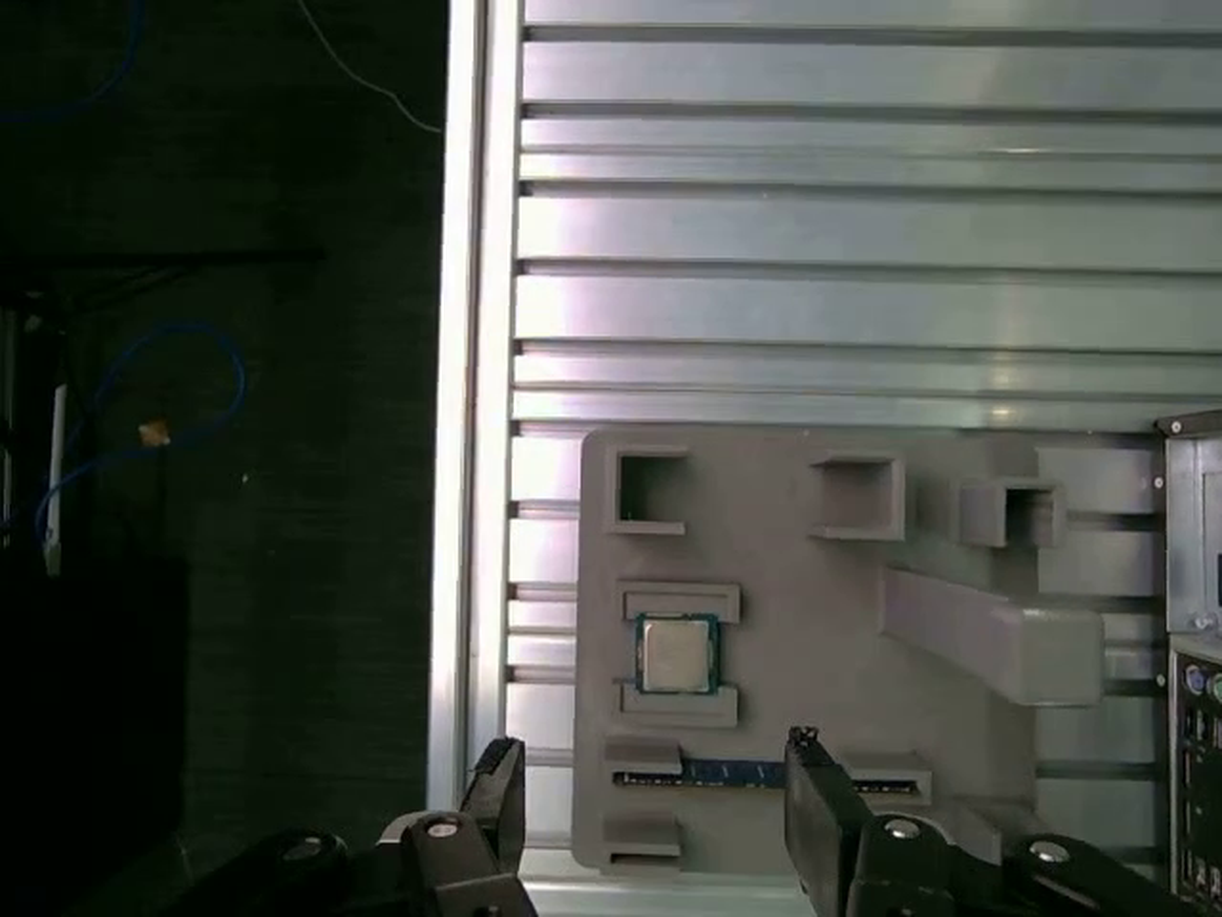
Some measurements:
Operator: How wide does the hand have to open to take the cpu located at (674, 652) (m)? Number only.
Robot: 0.035
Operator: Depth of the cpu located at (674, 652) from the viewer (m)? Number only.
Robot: 0.345
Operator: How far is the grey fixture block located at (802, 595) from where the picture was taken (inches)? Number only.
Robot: 14.1
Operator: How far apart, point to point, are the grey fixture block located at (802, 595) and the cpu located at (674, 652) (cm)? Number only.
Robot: 6.8
